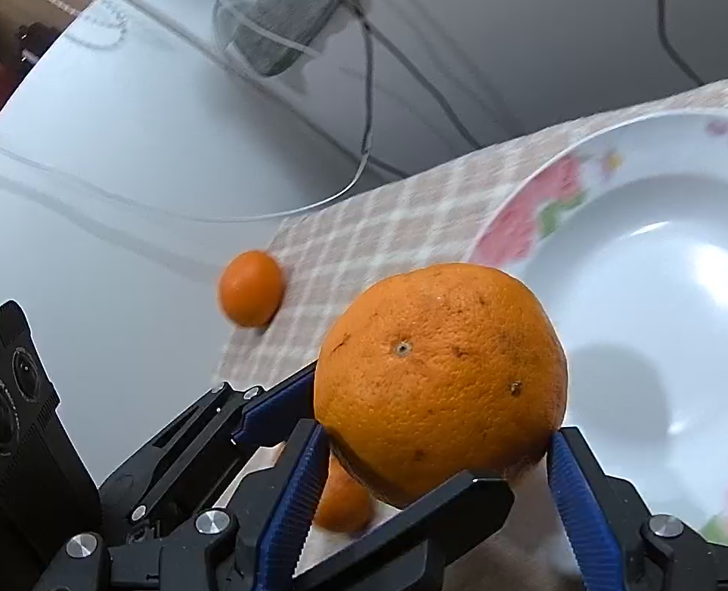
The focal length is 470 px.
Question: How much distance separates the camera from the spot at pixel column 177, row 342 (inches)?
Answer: 20.0

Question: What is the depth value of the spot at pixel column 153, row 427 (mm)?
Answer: 480

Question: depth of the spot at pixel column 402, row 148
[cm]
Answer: 58.9

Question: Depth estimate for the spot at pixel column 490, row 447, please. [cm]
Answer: 10.0

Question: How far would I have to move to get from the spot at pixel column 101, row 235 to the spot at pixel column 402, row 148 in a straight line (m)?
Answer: 0.387

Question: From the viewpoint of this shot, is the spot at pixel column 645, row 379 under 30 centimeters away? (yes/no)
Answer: Yes.

